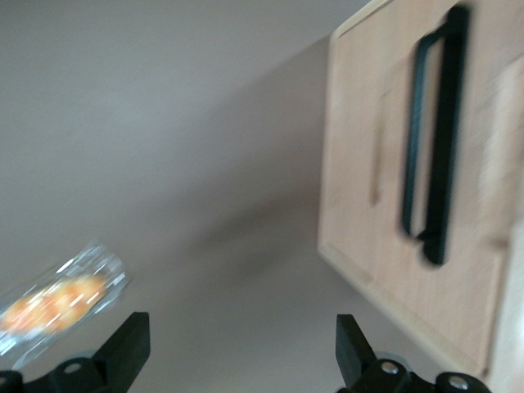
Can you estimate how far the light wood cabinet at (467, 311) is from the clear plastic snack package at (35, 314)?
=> Approximately 503mm.
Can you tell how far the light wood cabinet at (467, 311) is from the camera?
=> 246mm, roughly.
